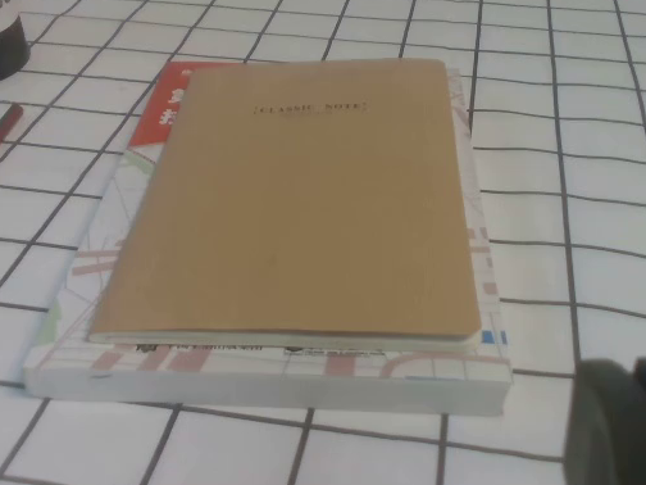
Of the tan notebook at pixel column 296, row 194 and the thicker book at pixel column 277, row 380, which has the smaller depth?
the thicker book
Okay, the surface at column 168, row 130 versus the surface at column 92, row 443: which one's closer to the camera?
the surface at column 92, row 443
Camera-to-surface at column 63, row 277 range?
34.5 cm
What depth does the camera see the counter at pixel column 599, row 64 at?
50.5 cm
